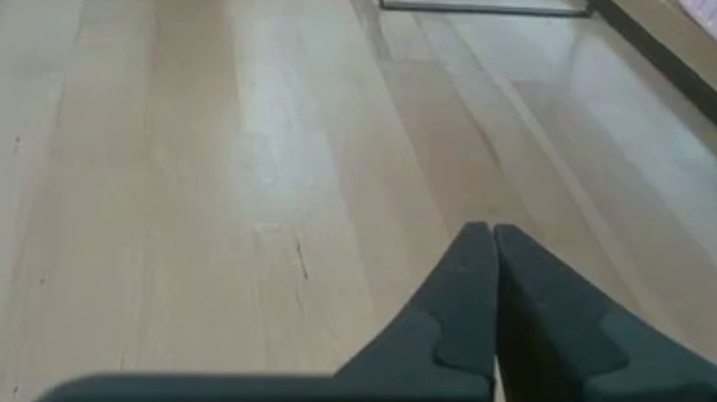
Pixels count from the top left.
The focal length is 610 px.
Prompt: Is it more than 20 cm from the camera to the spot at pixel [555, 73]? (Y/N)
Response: Y

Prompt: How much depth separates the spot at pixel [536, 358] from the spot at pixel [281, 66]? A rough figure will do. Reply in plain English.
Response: 33 cm more distance.

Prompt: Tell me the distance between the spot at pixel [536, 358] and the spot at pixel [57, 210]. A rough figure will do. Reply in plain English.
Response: Roughly 26 cm in a straight line.

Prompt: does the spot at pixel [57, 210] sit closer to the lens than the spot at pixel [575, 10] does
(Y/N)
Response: Y

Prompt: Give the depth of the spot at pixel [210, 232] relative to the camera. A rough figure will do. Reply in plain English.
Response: Around 29 cm.

